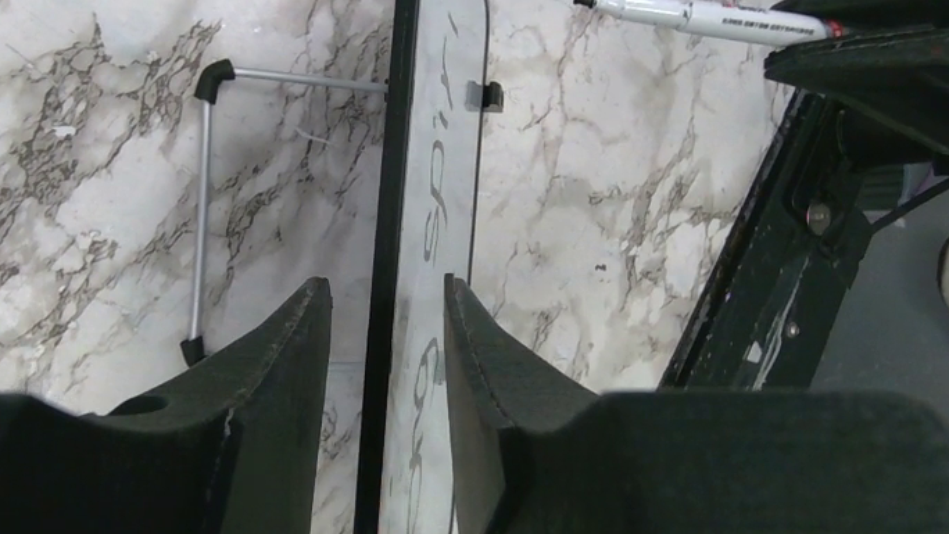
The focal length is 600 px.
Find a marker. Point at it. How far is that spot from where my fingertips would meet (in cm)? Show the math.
Where the fingertips would meet: pixel (385, 291), depth ≈ 14.9 cm
Marker: pixel (697, 14), depth ≈ 17.5 cm
Forward = object depth − fingertip depth = 17.5 − 14.9 = 2.6 cm
Right of the fingertips ≈ 9.0 cm
Down from the fingertips ≈ -7.8 cm
Straight-line distance = √(forward² + right² + down²) = √(2.6² + 9.0² + (-7.8)²) = 12.2 cm
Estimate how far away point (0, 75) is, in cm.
27.0
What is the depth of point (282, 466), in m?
0.084
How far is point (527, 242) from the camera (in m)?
0.387
